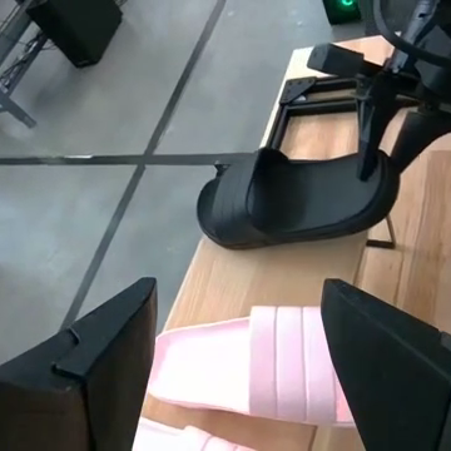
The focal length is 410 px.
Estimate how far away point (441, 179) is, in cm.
57.1
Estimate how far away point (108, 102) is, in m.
2.934
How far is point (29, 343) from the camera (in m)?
2.068
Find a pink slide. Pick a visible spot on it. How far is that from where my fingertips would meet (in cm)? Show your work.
Where the fingertips would meet: pixel (248, 300), depth ≈ 11.0 cm
Pink slide: pixel (264, 387), depth ≈ 33.6 cm
Ahead = object depth - fingertip depth = 33.6 - 11.0 = 22.6 cm
Right of the fingertips ≈ 3.5 cm
Down from the fingertips ≈ 11.3 cm
Straight-line distance = sqrt(ahead^2 + right^2 + down^2) = sqrt(22.6^2 + 3.5^2 + 11.3^2) = 25.5 cm
